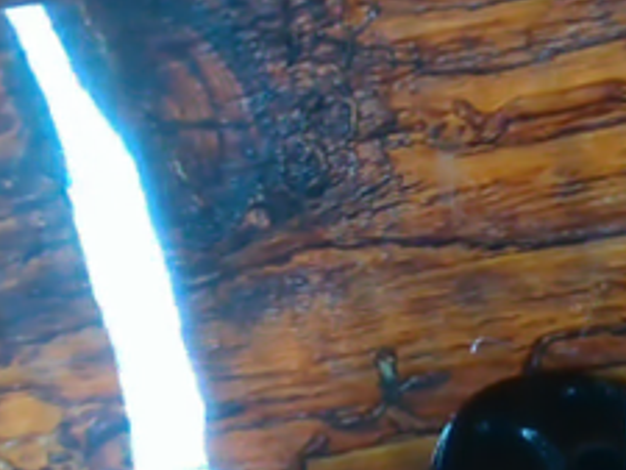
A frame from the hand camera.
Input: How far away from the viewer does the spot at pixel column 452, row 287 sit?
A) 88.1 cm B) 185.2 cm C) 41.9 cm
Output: C
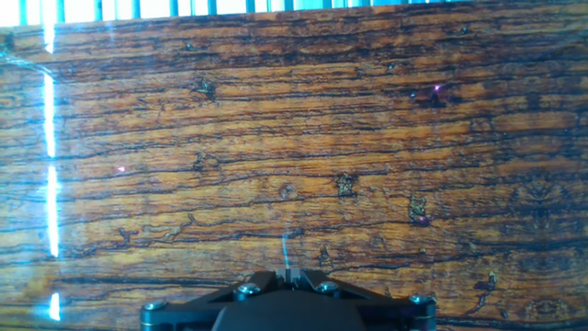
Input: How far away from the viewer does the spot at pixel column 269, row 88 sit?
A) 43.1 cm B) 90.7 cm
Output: A
